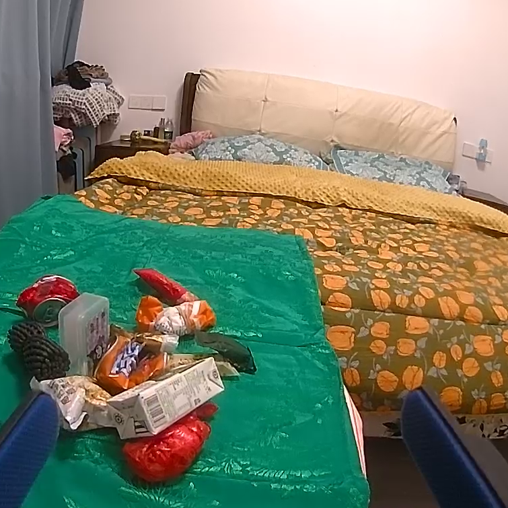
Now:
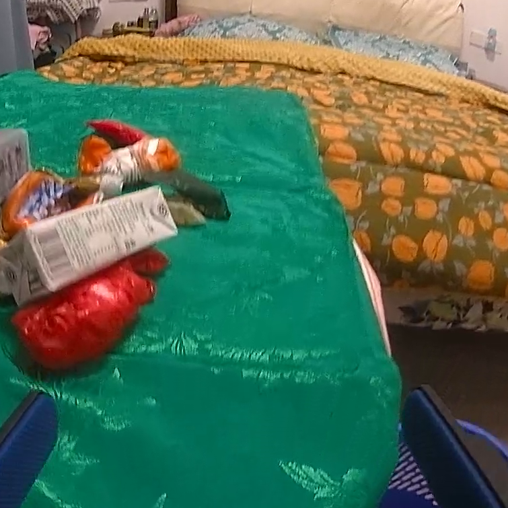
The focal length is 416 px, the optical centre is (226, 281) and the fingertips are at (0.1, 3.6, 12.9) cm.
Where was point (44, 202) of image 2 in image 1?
[127, 360]
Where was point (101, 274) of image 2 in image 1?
[180, 422]
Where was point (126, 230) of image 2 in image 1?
[195, 392]
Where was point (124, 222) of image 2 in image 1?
[193, 386]
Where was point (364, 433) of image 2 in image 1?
out of view
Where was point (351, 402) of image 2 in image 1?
[337, 503]
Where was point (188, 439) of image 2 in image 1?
out of view
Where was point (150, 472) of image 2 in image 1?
out of view
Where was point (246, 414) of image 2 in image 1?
out of view
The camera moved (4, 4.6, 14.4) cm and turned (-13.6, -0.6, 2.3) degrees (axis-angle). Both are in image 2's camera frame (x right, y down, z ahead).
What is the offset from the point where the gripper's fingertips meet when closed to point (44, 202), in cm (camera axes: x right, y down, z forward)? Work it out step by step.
Match in image 1: (127, 360)
Lens distortion: too large to triangulate
Depth by eye ≈ 28.9 cm
Right of the camera ≈ -13.8 cm
Down from the camera ≈ -6.0 cm
Offset = (right, down, depth) - fingertips = (-13.8, -6.0, 28.9) - (0.1, 3.6, 12.9) = (-13.9, -9.6, 16.0) cm
Would the fingertips close on that exact spot? no
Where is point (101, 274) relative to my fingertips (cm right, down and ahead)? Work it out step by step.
Match in image 1: (180, 422)
Lens distortion: small
Corrected for the turn = (180, 422) rotated by (13.6, 0.6, -2.3) degrees = (190, 320)
Shift in x = 190 - 101 = 89 px
Pixels from centre = 190 - 226 = -36 px
Depth = (focal length * move right - pixels from centre * move ahead) / shift = (416 * 4 - (-36) * 14.4) / 89 = (1664 - (-518.4)) / 89 = 2182.4 / 89 = 24.5 cm
Right of the camera ≈ -7.7 cm
Down from the camera ≈ -0.4 cm
Offset = (right, down, depth) - fingertips = (-7.7, -0.4, 24.5) - (0.1, 3.6, 12.9) = (-7.8, -4.0, 11.6) cm
Would the fingertips close on that exact spot? no
